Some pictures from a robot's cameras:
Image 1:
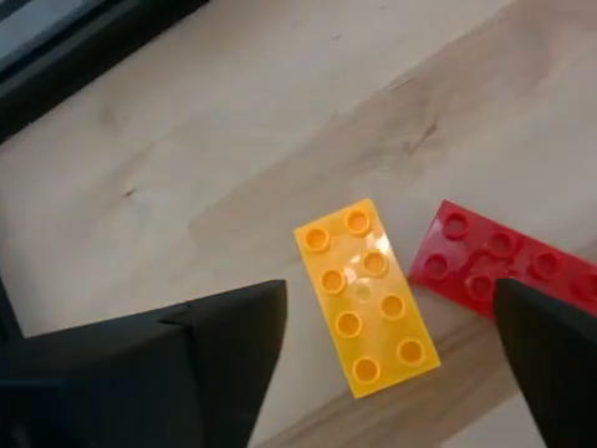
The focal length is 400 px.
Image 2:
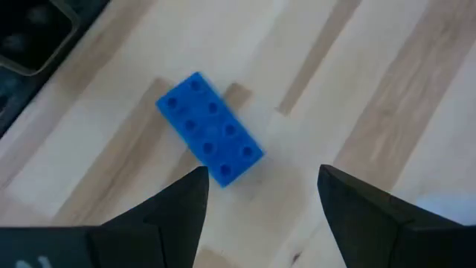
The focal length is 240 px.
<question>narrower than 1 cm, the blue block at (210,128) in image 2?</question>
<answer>nope</answer>
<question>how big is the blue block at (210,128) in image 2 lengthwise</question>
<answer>6.0 cm</answer>
